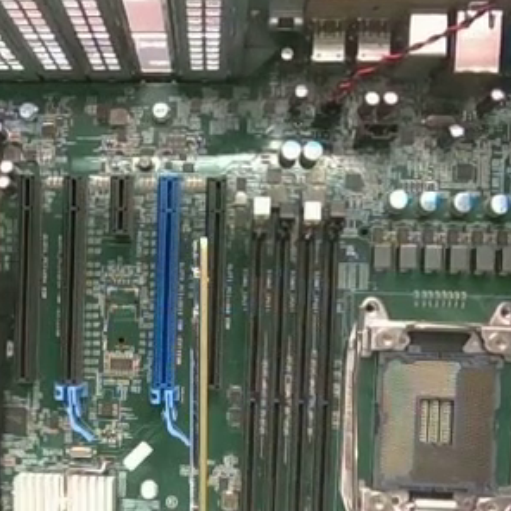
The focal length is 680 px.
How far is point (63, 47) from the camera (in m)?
0.263
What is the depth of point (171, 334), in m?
0.292
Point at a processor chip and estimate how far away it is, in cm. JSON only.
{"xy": [435, 399], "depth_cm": 28.7}
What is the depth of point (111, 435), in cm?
30.1
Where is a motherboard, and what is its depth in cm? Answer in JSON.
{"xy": [347, 292], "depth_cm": 29.1}
